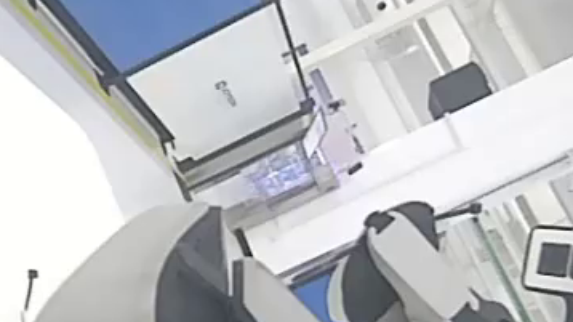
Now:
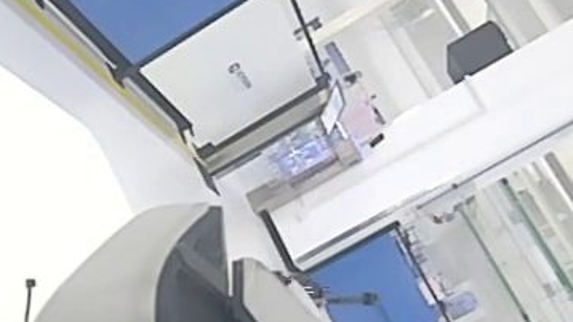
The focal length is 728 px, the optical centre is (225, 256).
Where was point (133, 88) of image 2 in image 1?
[119, 97]
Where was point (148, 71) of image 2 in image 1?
[134, 81]
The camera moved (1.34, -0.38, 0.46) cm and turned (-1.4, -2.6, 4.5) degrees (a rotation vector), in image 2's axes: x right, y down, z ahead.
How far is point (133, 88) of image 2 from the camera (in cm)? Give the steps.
Match in image 1: (119, 97)
Lens distortion: small
Without the rotation = (119, 97) rotated by (1.4, 2.6, -4.5) degrees = (139, 87)
Shift in x = 139 − 133 = 6 px, too small to triangulate
Depth by eye ≈ 368.6 cm
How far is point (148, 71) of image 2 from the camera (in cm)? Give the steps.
Match in image 1: (134, 81)
Lens distortion: small
Without the rotation = (134, 81) rotated by (1.4, 2.6, -4.5) degrees = (153, 69)
Shift in x = 153 − 148 = 5 px, too small to triangulate
Depth by eye ≈ 349.7 cm
